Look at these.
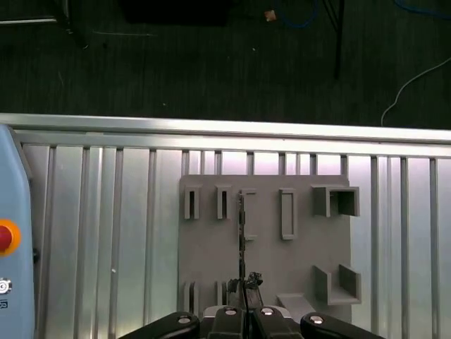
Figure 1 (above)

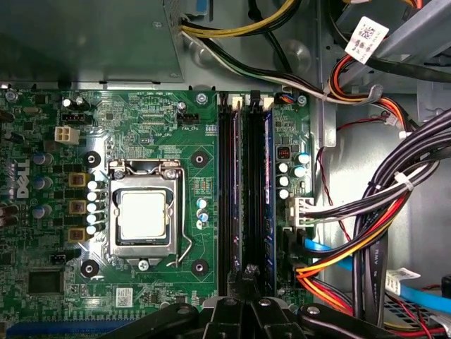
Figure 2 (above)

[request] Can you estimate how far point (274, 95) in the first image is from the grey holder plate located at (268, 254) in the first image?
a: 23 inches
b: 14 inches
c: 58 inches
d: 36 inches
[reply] d
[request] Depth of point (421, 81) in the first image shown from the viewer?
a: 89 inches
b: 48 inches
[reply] b
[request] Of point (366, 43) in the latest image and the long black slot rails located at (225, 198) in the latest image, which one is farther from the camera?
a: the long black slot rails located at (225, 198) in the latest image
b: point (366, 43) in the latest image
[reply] a
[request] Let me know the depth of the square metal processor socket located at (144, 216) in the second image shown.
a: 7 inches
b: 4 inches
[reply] a
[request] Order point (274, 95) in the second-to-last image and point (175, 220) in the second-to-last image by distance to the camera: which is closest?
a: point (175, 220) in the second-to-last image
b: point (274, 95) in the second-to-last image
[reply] a
